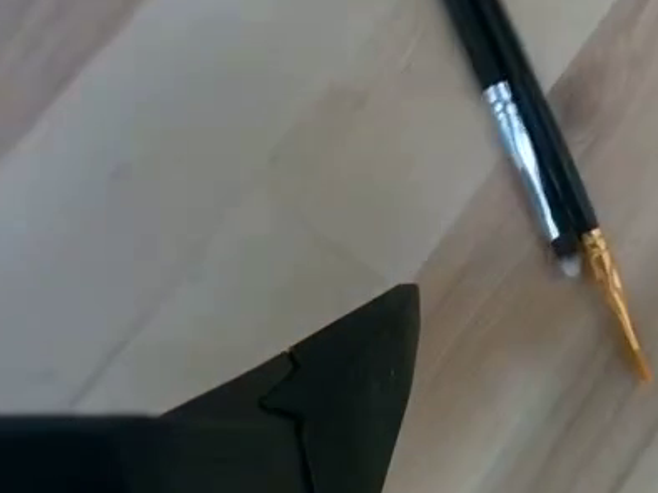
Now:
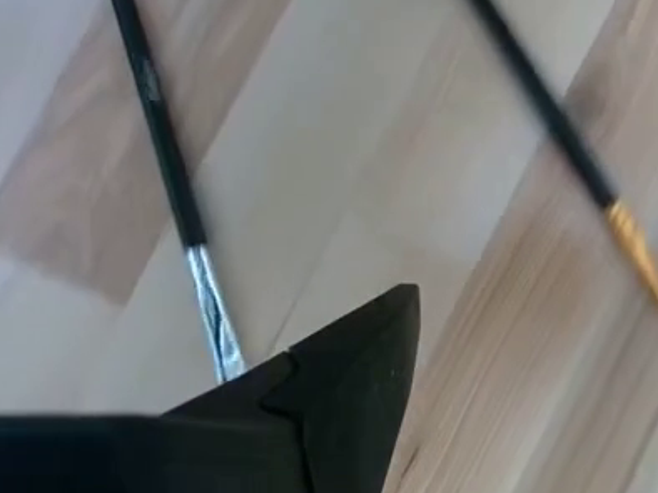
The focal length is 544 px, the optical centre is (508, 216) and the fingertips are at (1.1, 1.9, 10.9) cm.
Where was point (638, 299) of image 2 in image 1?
[605, 350]
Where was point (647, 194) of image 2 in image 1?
[630, 226]
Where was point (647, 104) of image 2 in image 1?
[644, 118]
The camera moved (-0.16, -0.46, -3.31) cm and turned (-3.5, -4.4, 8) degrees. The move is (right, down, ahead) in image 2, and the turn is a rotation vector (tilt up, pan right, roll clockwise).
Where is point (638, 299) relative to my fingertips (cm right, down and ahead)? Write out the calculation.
In image 1: (605, 350)
Lens distortion: small
Corrected for the turn = (605, 350) rotated by (3.5, 4.4, -8) degrees = (663, 300)
Shift in x = 663 - 638 = 25 px
Pixels from centre = 663 - 508 = 155 px
Depth = (focal length * move right - pixels from centre * move ahead) / shift = (544 * (-0.16) - 155 * (-3.31)) / 25 = (-87.04 - (-513.05)) / 25 = 426.01 / 25 = 17.0 cm
Right of the camera = (x - centre x) * depth / focal length = (638 - 508) * 17.0 / 544 = 4.1 cm
Down from the camera = (y - centre y) * depth / focal length = (299 - 216) * 17.0 / 544 = 2.6 cm
Offset = (right, down, depth) - fingertips = (4.1, 2.6, 17.0) - (1.1, 1.9, 10.9) = (3.0, 0.7, 6.1) cm
Would the fingertips close on that exact spot? no
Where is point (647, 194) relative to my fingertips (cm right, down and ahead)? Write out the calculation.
In image 1: (630, 226)
Lens distortion: small
Corrected for the turn = (630, 226) rotated by (3.5, 4.4, -8) degrees = (673, 172)
Shift in x = 673 - 647 = 26 px
Pixels from centre = 673 - 508 = 165 px
Depth = (focal length * move right - pixels from centre * move ahead) / shift = (544 * (-0.16) - 165 * (-3.31)) / 26 = (-87.04 - (-546.15)) / 26 = 459.11 / 26 = 17.7 cm
Right of the camera = (x - centre x) * depth / focal length = (647 - 508) * 17.7 / 544 = 4.5 cm
Down from the camera = (y - centre y) * depth / focal length = (194 - 216) * 17.7 / 544 = -0.7 cm
Offset = (right, down, depth) - fingertips = (4.5, -0.7, 17.7) - (1.1, 1.9, 10.9) = (3.4, -2.6, 6.8) cm
Would the fingertips close on that exact spot? no
